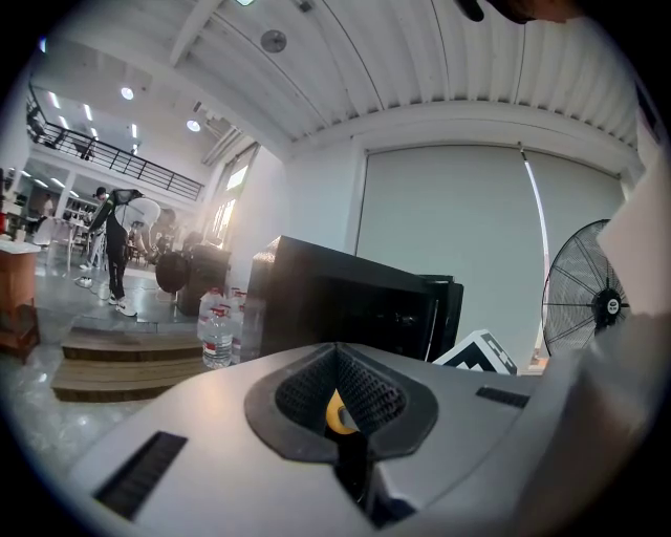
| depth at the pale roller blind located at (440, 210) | 1.32 m. |
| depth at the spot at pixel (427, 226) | 1.37 m. |
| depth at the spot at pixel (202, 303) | 1.30 m. |
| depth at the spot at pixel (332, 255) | 0.20 m. |
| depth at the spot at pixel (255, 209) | 2.46 m. |
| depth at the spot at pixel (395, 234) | 1.51 m. |
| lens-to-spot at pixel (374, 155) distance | 1.75 m. |
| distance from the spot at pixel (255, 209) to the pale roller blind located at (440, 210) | 2.70 m. |
